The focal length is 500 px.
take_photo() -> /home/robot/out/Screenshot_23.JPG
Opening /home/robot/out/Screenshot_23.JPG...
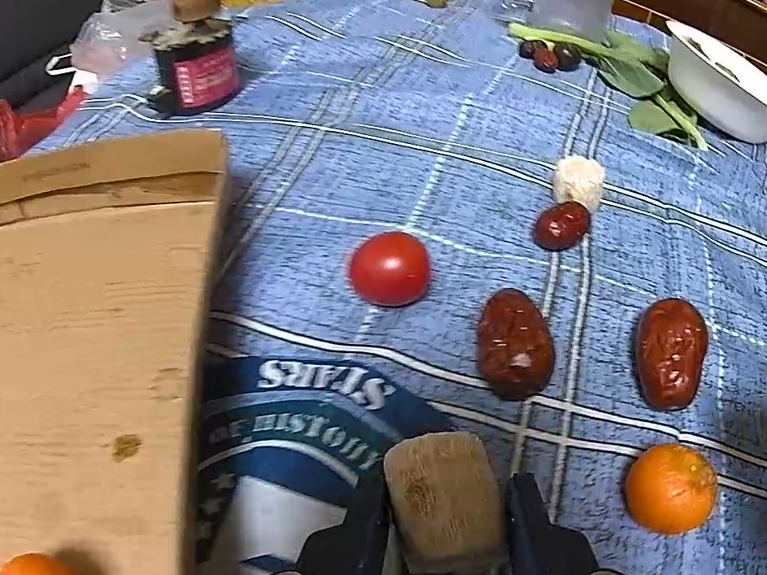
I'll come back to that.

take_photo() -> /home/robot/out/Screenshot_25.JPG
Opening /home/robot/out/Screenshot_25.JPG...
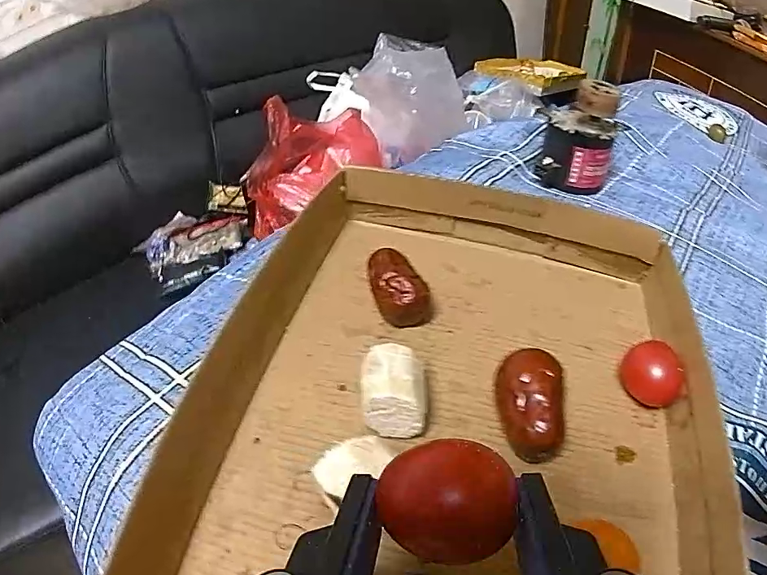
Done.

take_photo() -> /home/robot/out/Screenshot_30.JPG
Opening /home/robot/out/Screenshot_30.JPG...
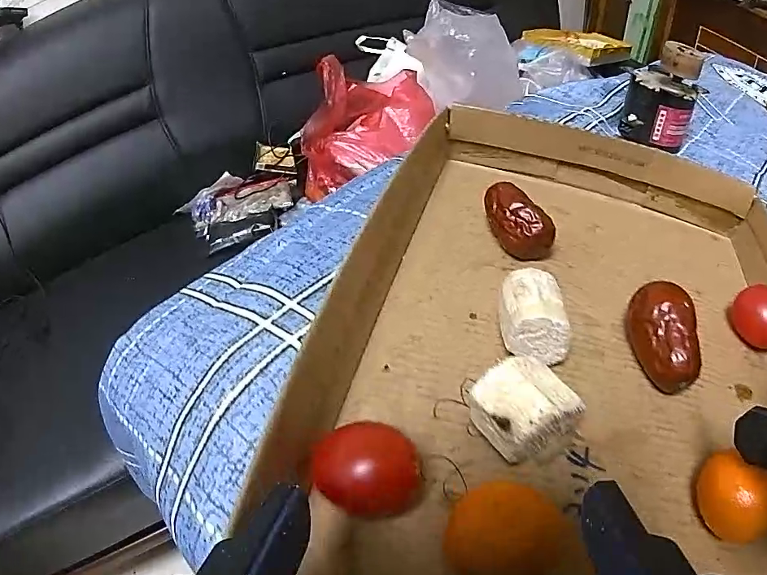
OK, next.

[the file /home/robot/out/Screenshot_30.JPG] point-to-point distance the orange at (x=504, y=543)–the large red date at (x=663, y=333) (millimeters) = 109
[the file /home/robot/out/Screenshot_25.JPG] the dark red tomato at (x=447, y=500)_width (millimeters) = 31
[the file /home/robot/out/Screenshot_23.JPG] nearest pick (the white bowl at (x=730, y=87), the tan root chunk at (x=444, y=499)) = tan root chunk
